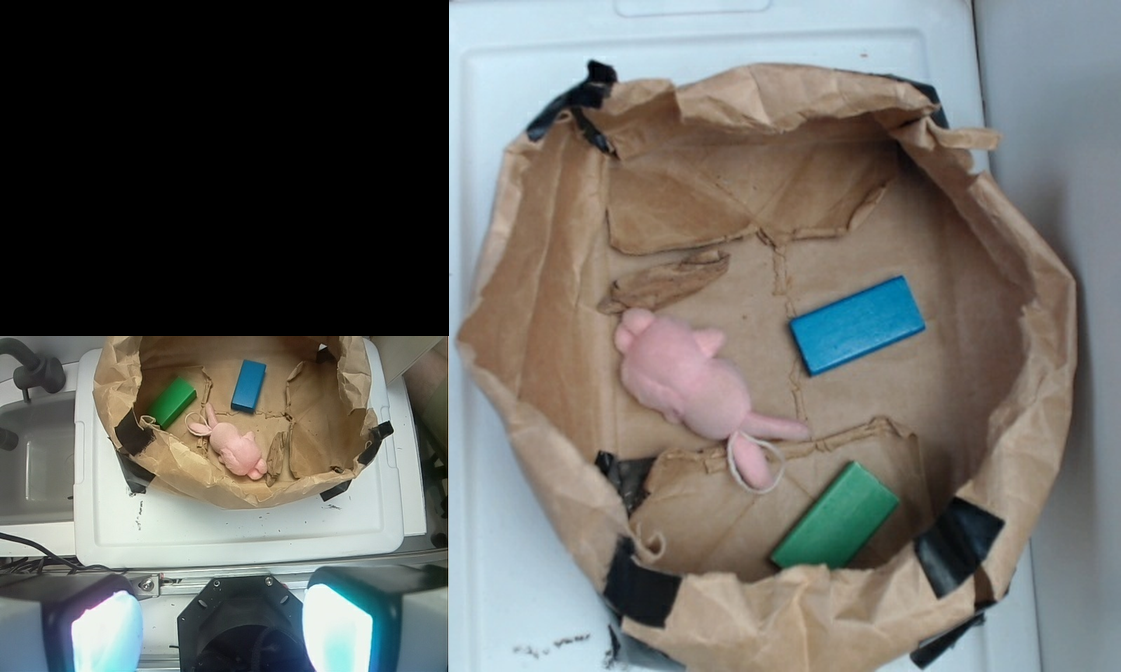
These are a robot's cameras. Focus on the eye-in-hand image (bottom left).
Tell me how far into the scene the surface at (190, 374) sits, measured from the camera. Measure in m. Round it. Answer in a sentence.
Measured from the camera, the surface at (190, 374) is 0.29 m away.

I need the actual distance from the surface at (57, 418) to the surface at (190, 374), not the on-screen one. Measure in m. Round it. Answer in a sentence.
Measured in 3D, the distance from the surface at (57, 418) to the surface at (190, 374) is 0.19 m.

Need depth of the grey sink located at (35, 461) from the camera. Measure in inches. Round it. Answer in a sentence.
Looking through the camera, the grey sink located at (35, 461) is about 12 in away.

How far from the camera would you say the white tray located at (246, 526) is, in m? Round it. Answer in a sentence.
The z-distance from the camera to the white tray located at (246, 526) is 0.28 m.

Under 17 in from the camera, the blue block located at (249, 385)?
Yes

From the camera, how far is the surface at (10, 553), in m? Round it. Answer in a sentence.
Along the camera's viewing axis, the surface at (10, 553) is 0.29 m out.

